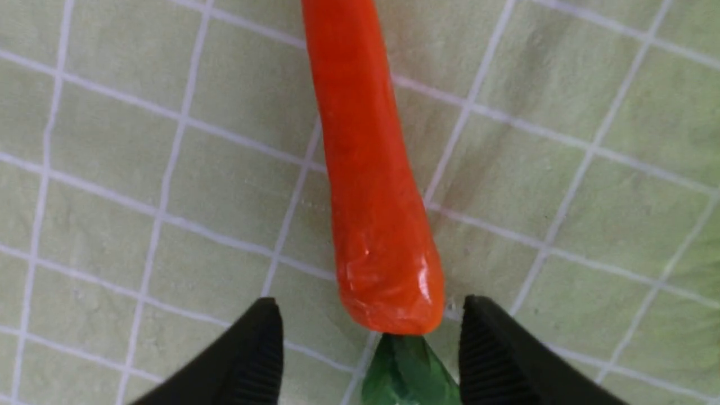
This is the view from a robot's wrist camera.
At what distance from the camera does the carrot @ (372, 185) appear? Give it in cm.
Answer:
15.9 cm
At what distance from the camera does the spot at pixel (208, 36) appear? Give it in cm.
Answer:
17.8 cm
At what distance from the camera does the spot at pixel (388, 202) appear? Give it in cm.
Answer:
15.9 cm
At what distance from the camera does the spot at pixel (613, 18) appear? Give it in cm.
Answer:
16.8 cm
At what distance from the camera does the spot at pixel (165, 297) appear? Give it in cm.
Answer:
21.1 cm
